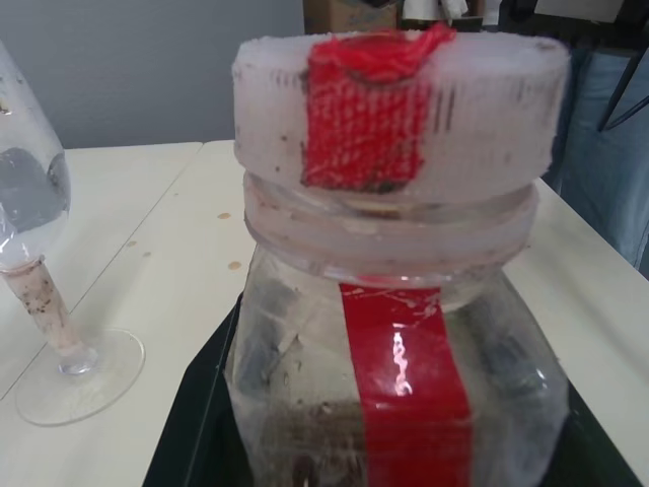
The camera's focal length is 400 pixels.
Find the depth of the point at x=130, y=311. Report lengths in cm. Spell it out.
Twenty-eight centimetres

the camera and the point at x=68, y=193 more than 14 centimetres apart?
Yes

what depth is the point at x=45, y=198 at
Report lengths in cm. Spell it out.
Seventeen centimetres

I'd like to know the distance between the point at x=330, y=139 and the point at x=68, y=193. Report lengths in cm. Spell it out.
Seventeen centimetres

Which would the camera see as farther away: the point at x=319, y=135 or the point at x=59, y=339?
The point at x=59, y=339

Given the point at x=18, y=388 and the point at x=330, y=139, return the one closer to the camera.
The point at x=330, y=139

Distance between the point at x=59, y=339 and the point at x=18, y=388 please
Report lengths in cm. Spell it out.
Five centimetres

